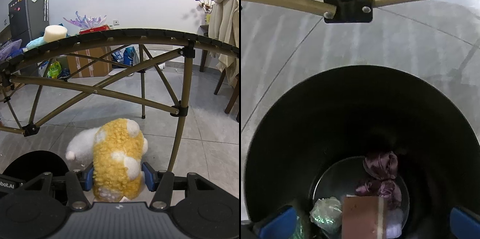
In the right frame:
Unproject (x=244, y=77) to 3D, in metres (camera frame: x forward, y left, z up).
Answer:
(0.568, 0.296, 0.113)

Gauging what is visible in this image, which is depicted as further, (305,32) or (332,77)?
(305,32)

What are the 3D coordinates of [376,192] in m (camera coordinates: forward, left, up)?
(0.418, -0.028, -0.128)

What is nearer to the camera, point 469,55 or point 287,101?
point 287,101

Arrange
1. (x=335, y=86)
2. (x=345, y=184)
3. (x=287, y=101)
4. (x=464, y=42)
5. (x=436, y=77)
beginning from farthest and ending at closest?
(x=464, y=42), (x=436, y=77), (x=345, y=184), (x=335, y=86), (x=287, y=101)

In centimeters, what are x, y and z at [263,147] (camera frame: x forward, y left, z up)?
(22.2, 9.5, -2.5)

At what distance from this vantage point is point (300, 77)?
22.24 inches

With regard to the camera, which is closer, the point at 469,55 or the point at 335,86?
the point at 335,86

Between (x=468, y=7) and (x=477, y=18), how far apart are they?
2.12 inches

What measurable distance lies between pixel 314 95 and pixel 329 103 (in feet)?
0.099

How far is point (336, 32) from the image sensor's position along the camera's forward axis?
24.81 inches

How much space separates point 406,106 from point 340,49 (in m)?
0.379

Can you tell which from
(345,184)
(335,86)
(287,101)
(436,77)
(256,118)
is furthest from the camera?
(436,77)

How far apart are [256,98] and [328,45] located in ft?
0.737

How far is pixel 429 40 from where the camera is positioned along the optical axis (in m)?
0.627

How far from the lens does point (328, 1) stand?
22.1 cm

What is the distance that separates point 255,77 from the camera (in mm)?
567

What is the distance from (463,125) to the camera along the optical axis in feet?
0.719

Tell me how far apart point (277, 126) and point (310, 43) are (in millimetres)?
433

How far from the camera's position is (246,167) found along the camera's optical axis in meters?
0.193

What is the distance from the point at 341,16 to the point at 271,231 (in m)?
0.203

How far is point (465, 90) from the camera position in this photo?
562 mm

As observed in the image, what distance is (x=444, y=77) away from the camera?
57.5 cm
